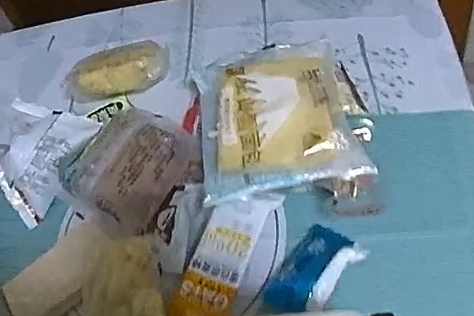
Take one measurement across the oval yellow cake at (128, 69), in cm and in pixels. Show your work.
Actual span ≈ 11.3 cm
Edges: (65, 85), (169, 59)
Span in pixels = √((169 - 65)² + (85 - 59)²) = 107 px
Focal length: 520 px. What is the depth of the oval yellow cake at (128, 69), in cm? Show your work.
Depth = focal length × actual span / span in pixels = 520 × 11.3 / 107 = 54.9 cm
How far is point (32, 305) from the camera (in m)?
0.423
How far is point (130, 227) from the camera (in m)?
0.419
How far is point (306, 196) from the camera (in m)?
0.420
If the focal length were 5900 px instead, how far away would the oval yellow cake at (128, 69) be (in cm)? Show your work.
Depth = focal length × actual span / span in pixels = 5900 × 11.3 / 107 = 623.1 cm
